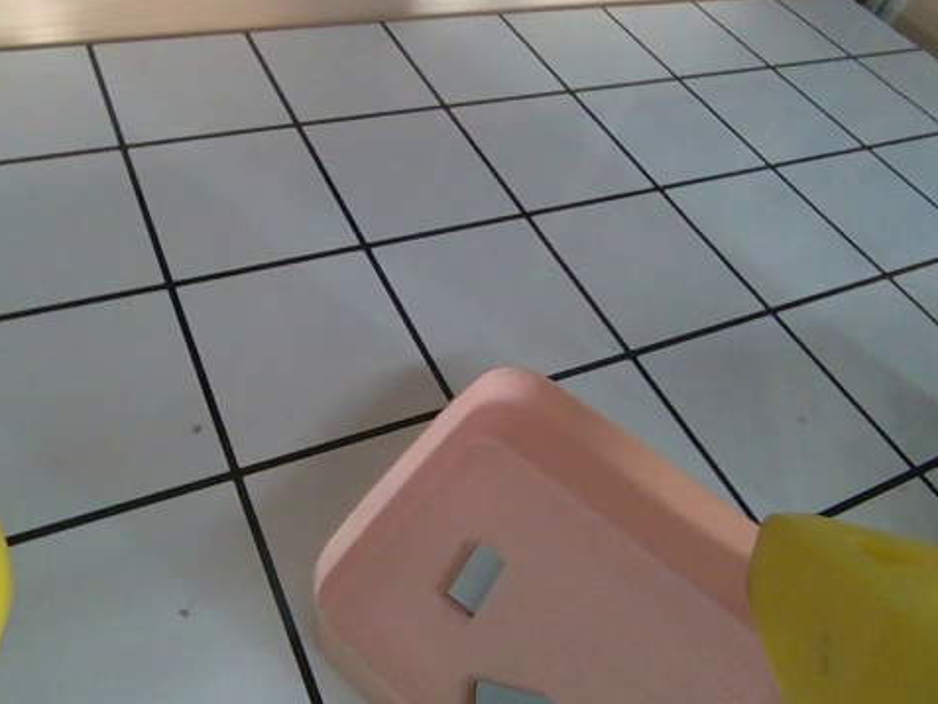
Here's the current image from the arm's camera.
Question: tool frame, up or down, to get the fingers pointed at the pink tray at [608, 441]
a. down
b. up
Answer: a

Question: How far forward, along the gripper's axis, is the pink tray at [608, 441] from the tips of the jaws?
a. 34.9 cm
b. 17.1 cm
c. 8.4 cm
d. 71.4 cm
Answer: b

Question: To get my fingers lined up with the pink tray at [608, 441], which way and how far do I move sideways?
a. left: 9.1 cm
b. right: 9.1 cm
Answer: b

